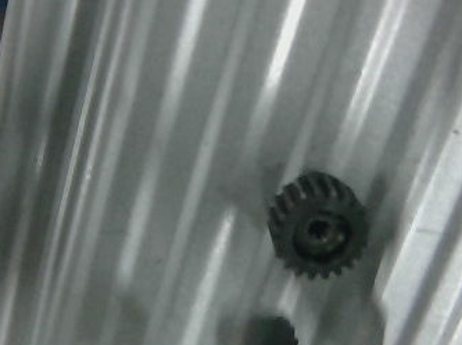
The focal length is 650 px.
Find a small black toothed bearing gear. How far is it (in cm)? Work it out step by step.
Position in the image: (318, 225)
Edges: (290, 183), (343, 268)
Apparent size = sqrt((343 - 290)^2 + (268 - 183)^2) = 100 px
Actual size: about 2.2 cm
Depth = focal length * actual size / apparent size = 650 * 2.2 / 100 = 14.3 cm
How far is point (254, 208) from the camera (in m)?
0.149
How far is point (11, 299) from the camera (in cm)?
15.5
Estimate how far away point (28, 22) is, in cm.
13.5
